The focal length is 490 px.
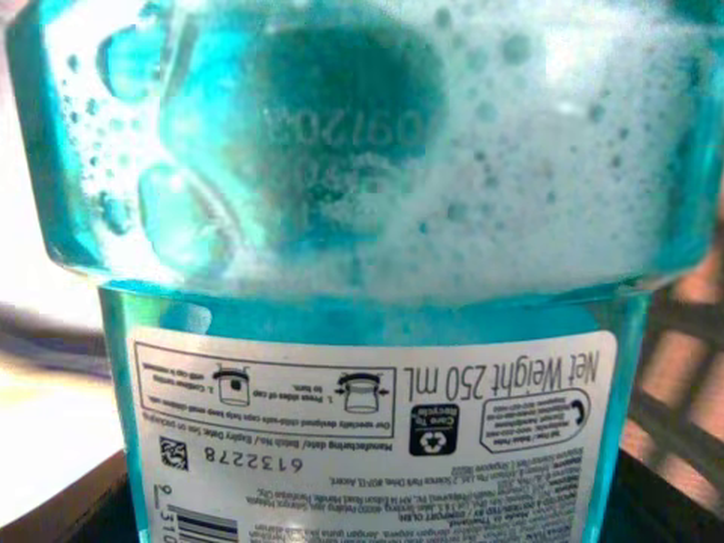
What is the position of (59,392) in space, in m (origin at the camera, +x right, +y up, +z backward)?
(-0.124, -0.050, -0.197)

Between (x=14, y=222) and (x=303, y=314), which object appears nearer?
(x=303, y=314)

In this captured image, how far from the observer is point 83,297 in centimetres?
19.3

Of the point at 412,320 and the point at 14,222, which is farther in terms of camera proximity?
the point at 14,222

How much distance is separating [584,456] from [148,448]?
2.03 inches

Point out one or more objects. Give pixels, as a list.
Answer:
- foamy teal bottle (368, 196)

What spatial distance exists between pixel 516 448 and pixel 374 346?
2.1 cm

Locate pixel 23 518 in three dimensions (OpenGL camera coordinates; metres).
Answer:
(-0.040, -0.029, -0.057)

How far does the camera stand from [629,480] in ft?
0.217

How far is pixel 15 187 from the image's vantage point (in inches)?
6.73

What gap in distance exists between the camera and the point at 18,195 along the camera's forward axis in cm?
17.3

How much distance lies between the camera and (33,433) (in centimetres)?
19.9

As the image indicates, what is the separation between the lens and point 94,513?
5.9cm

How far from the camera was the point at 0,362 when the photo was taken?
0.193m

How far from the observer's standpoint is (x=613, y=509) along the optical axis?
63 mm

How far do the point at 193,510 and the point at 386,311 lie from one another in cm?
3.4
